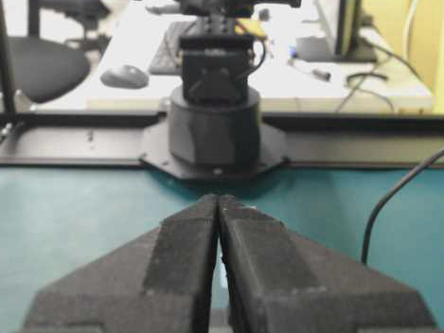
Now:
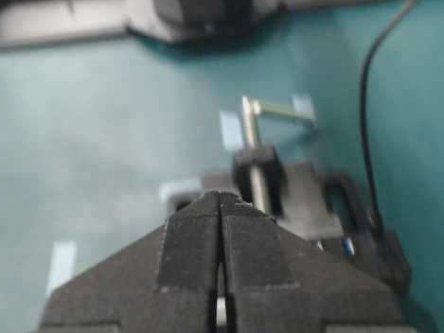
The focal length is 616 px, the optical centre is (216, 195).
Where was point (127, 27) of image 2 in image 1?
[142, 161]
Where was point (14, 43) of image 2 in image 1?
[34, 160]
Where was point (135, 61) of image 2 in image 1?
[145, 192]
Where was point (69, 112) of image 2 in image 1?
[76, 229]
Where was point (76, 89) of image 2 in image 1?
[85, 209]
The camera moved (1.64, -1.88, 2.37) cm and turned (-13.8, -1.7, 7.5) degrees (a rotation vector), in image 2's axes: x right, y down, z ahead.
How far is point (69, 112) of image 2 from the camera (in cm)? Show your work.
Match in image 1: (76, 229)
Lens distortion: small
With the camera's turn undone = (76, 229) rotated by (13.8, 1.7, -7.5) degrees = (89, 97)
Parallax in x = 89 − 69 = 20 px
Pixels from centre = 89 − 216 = -127 px
Depth = (focal length × move right − pixels from centre × move ahead) / parallax = (616 × 1.64 − (-127) × 2.37) / 20 = (1010.24 − (-300.99)) / 20 = 1311.23 / 20 = 65.6 cm
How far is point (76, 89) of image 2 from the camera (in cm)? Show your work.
Match in image 1: (85, 209)
Lens distortion: small
With the camera's turn undone = (85, 209) rotated by (13.8, 1.7, -7.5) degrees = (95, 76)
Parallax in x = 95 − 76 = 19 px
Pixels from centre = 95 − 216 = -121 px
Depth = (focal length × move right − pixels from centre × move ahead) / parallax = (616 × 1.64 − (-121) × 2.37) / 19 = (1010.24 − (-286.77)) / 19 = 1297.01 / 19 = 68.3 cm
